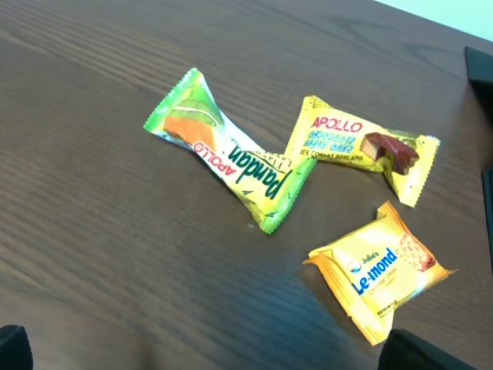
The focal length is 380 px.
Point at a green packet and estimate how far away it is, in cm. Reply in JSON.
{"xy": [264, 176], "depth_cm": 24.0}
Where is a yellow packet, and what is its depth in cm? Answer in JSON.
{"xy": [379, 266], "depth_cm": 21.9}
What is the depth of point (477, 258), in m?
0.269
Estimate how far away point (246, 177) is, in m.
0.242
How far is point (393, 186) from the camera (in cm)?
29.0
